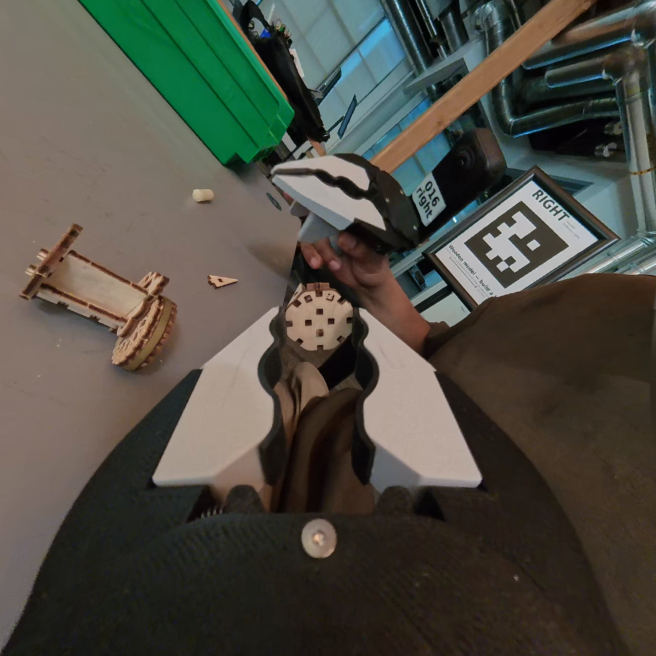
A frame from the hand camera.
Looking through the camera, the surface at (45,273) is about 9.4 centimeters away.
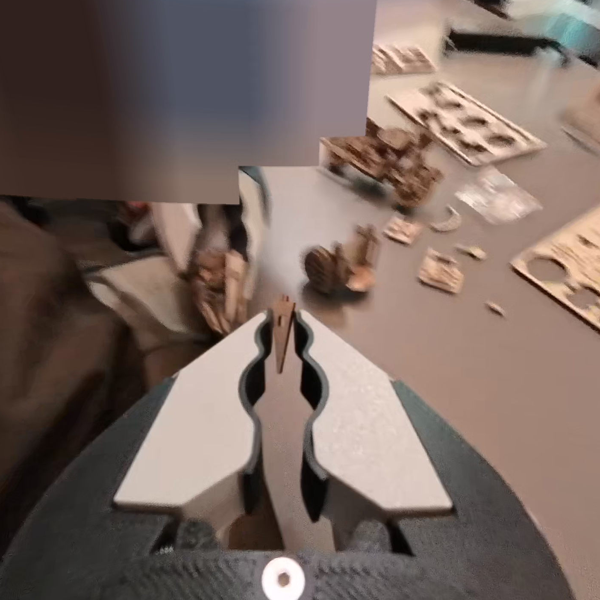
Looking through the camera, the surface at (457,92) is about 47.7 centimeters away.
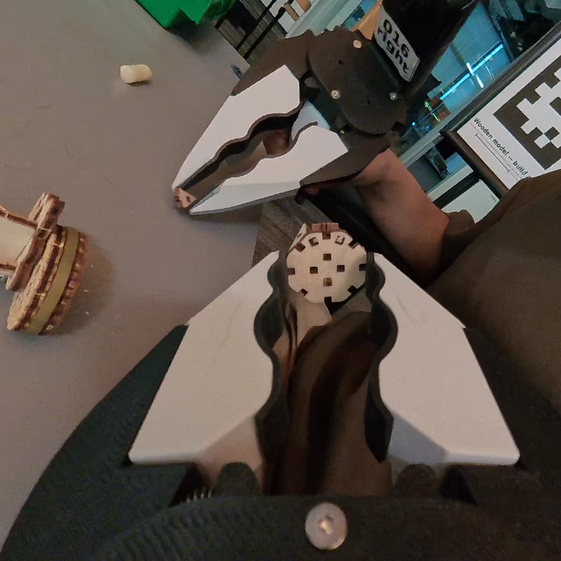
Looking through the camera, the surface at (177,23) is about 37.3 centimeters away.
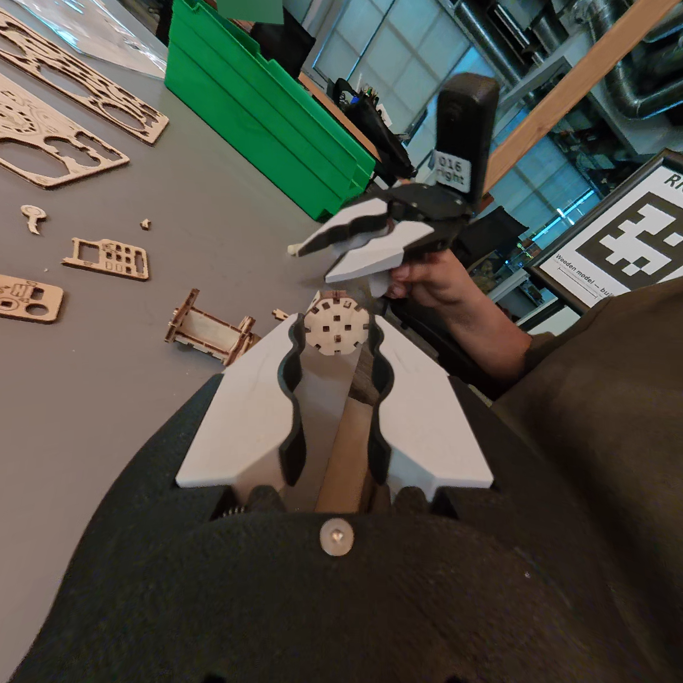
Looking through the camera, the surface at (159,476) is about 6.3 centimeters away.
